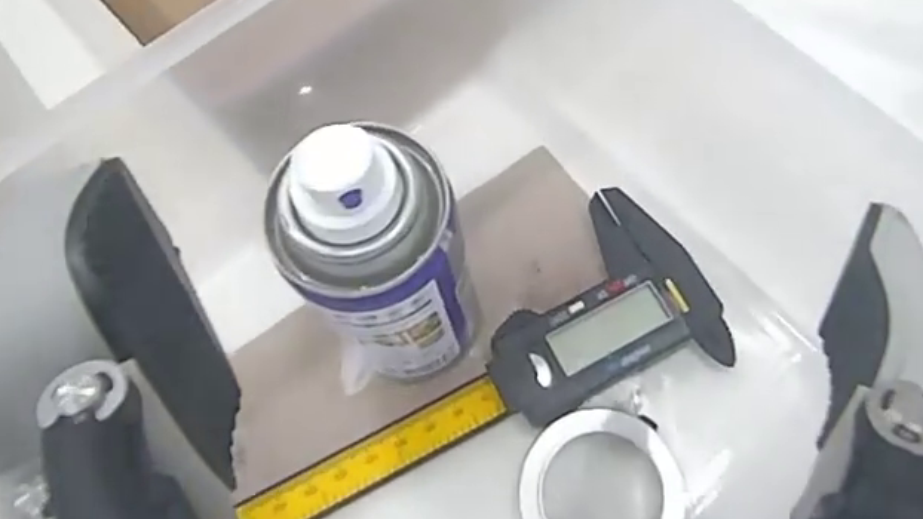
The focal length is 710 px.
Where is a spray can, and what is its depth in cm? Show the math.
Location: (361, 206)
Edges: (317, 306), (450, 186)
Apparent span = √((450 − 317)² + (306 − 186)²) = 179 px
Physical span ≈ 4.0 cm
Depth = focal length × physical span ÷ apparent span = 710 × 4.0 ÷ 179 = 15.9 cm
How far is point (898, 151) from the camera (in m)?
0.17
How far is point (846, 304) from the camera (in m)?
0.11
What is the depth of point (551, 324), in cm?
22.8
